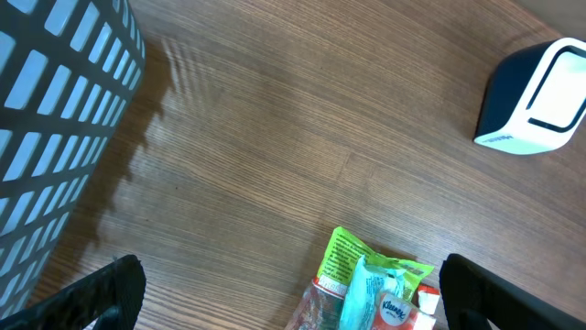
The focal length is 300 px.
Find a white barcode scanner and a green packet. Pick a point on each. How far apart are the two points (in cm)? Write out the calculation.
White barcode scanner: pixel (532, 115), depth ≈ 33.0 cm
Green packet: pixel (346, 248), depth ≈ 33.7 cm
Offset across the image ≈ 25.7 cm
Depth offset = 33.7 - 33.0 = 0.7 cm
Total distance = √(offset across the image² + depth offset²) = √(25.7² + 0.7²) = 25.7 cm
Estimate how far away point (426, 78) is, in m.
0.377
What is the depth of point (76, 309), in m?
0.067
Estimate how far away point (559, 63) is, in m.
0.314
